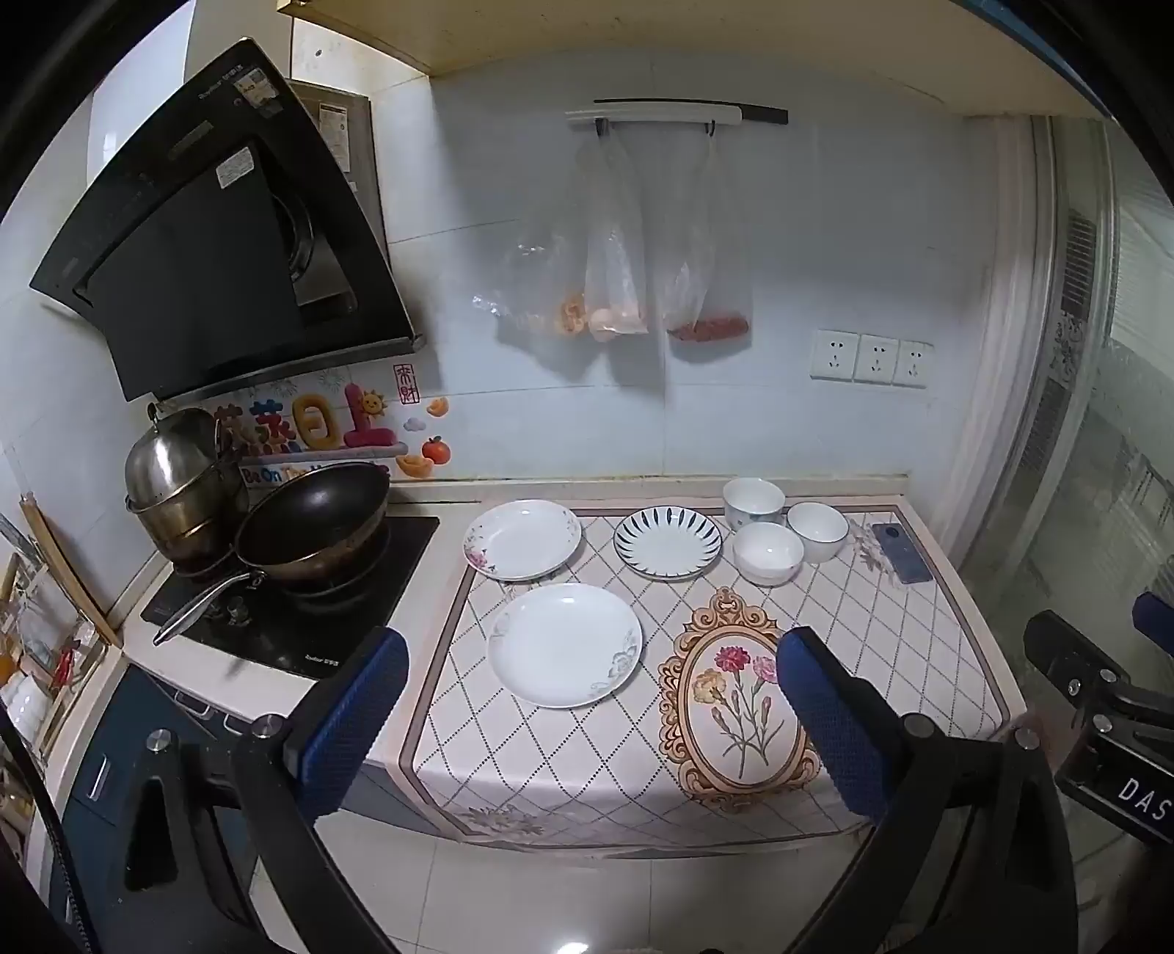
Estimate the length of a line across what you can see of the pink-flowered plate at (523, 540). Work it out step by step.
True size ≈ 20.5 cm
Edges: (465, 555), (581, 526)
Size in the image = √((581 - 465)² + (555 - 526)²) = 120 px
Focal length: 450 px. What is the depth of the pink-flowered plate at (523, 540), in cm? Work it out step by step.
Distance from the camera = focal length × true size / size in the image = 450 × 20.5 / 120 = 76.9 cm
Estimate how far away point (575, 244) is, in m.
0.54
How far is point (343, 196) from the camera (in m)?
0.41
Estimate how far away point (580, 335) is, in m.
0.69
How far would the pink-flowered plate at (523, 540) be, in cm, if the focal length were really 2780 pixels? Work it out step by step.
Distance from the camera = focal length × true size / size in the image = 2780 × 20.5 / 120 = 474.9 cm
